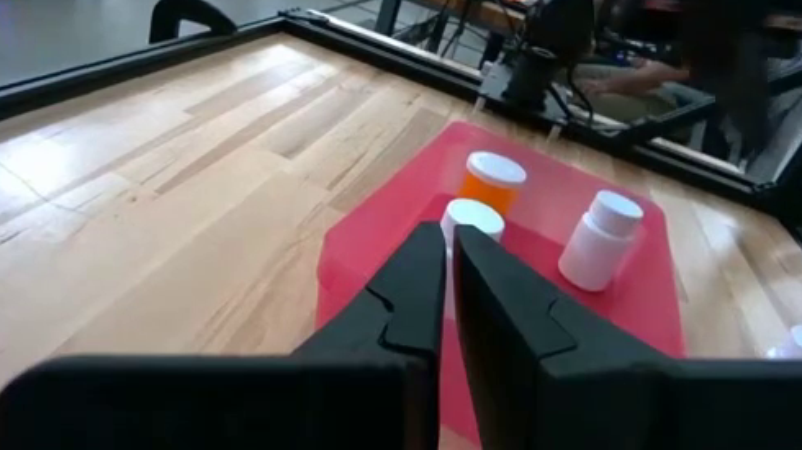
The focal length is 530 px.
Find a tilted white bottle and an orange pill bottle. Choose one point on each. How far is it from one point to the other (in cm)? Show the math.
Tilted white bottle: pixel (598, 236), depth: about 38.7 cm
Orange pill bottle: pixel (495, 172), depth: about 38.7 cm
Difference across the image: about 8.9 cm
Depth difference = 38.7 - 38.7 = 0.0 cm
Straight-line distance = sqrt(difference across the image^2 + depth difference^2) = sqrt(8.9^2 + 0.0^2) = 8.9 cm
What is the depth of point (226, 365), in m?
0.035
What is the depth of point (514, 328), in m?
0.067
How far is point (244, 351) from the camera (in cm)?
27.5
